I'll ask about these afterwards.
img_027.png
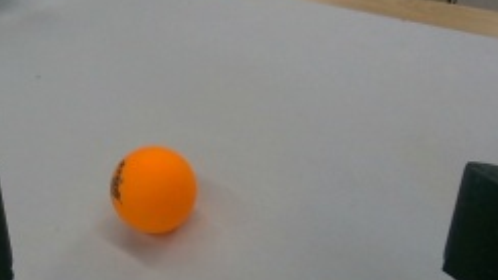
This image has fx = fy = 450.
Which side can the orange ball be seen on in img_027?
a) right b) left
b)
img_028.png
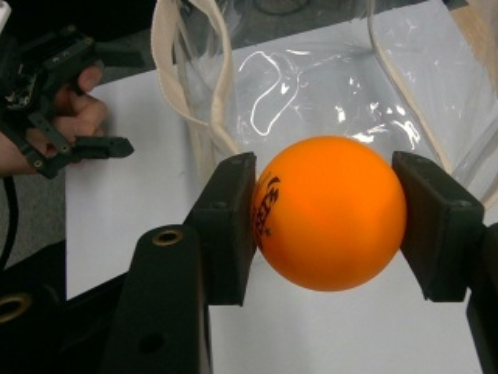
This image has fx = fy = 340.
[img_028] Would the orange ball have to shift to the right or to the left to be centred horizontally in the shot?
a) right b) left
b)
